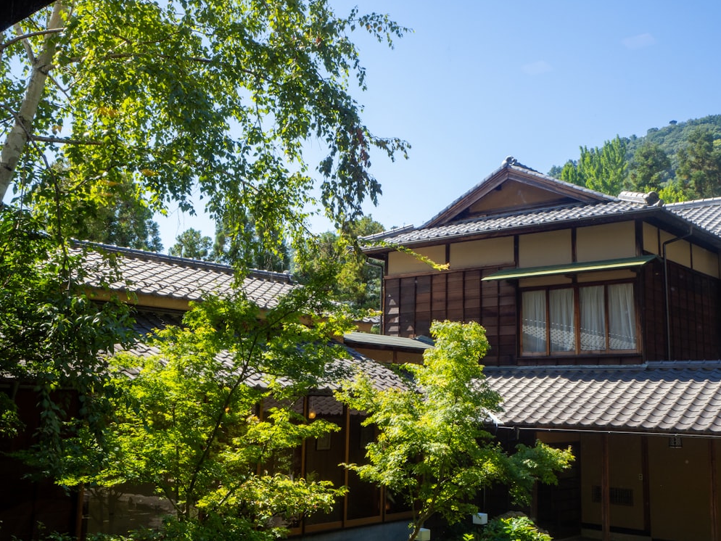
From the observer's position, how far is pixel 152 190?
22.1 ft

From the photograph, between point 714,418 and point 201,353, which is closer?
point 201,353

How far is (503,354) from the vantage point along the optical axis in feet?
48.6

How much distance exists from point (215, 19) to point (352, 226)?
2.73m

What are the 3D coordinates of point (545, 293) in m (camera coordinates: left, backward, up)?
(-4.06, -14.45, -0.50)

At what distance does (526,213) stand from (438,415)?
8111 mm

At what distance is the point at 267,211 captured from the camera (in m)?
7.75

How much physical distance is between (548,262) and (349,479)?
6380 mm

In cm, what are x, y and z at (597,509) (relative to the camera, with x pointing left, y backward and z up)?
(-524, -1455, -529)

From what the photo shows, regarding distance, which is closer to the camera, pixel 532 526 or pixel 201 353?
pixel 201 353

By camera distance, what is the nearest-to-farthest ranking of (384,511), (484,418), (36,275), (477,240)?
(36,275)
(484,418)
(384,511)
(477,240)

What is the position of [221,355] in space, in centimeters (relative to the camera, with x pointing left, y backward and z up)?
(194, -921, -119)

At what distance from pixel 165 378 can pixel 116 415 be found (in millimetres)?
744

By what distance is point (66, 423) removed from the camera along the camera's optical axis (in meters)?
5.33

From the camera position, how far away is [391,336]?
1608 centimetres

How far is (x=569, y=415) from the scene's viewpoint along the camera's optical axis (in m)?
11.1

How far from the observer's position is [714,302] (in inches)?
638

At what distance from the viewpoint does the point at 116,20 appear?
667cm

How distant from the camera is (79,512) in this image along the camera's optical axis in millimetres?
8070

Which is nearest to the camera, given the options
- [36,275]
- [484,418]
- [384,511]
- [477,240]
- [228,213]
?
[36,275]

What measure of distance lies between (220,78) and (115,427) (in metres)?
4.15

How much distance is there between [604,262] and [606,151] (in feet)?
133

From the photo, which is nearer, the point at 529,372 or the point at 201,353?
the point at 201,353
